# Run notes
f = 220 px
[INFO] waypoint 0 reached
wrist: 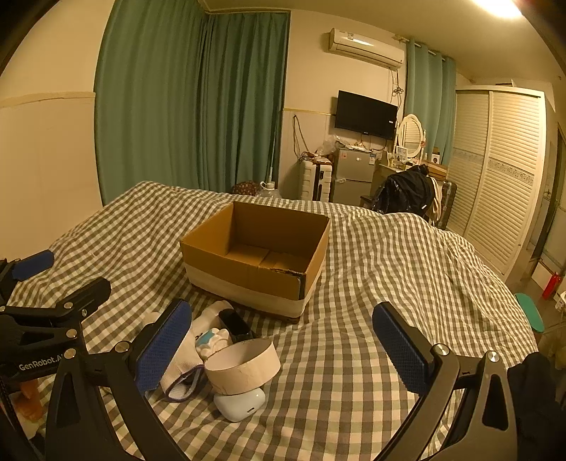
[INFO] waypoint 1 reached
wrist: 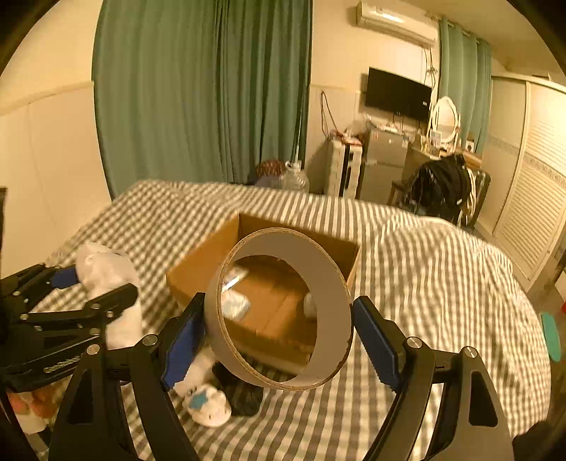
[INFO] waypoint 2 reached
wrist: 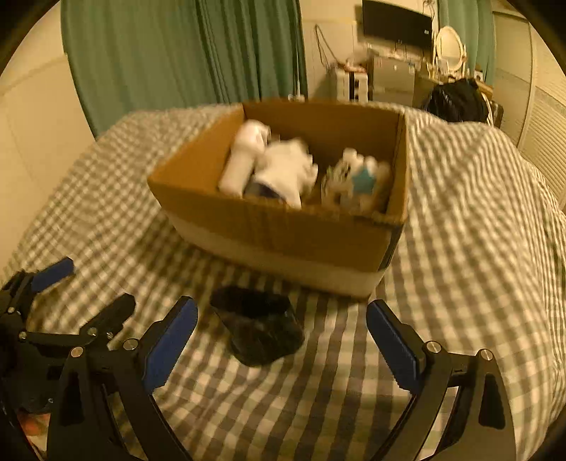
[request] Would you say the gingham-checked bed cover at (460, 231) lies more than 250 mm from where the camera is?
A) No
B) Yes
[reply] A) No
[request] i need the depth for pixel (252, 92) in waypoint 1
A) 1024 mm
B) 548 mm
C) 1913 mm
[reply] C) 1913 mm
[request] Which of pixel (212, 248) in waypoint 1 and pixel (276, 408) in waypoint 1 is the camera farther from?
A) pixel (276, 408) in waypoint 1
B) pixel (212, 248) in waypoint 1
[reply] B) pixel (212, 248) in waypoint 1
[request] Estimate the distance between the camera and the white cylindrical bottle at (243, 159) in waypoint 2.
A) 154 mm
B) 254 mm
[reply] B) 254 mm
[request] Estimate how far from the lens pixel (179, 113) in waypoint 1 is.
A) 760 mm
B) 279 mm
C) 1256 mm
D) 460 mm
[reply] C) 1256 mm
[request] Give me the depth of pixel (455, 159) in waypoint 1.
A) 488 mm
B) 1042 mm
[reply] B) 1042 mm
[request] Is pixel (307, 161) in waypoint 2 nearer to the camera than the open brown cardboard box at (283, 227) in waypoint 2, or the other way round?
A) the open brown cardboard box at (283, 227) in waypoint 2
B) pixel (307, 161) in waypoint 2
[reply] A) the open brown cardboard box at (283, 227) in waypoint 2
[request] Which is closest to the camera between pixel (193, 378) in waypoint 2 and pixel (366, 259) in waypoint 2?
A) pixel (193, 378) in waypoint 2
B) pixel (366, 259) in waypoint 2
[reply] B) pixel (366, 259) in waypoint 2
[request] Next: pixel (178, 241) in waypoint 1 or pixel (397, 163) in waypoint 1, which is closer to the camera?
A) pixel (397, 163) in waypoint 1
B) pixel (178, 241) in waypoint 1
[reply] B) pixel (178, 241) in waypoint 1
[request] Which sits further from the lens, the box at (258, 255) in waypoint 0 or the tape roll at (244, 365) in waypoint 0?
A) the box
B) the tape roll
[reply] A) the box
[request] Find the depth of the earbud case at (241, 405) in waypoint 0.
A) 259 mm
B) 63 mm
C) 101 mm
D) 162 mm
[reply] D) 162 mm
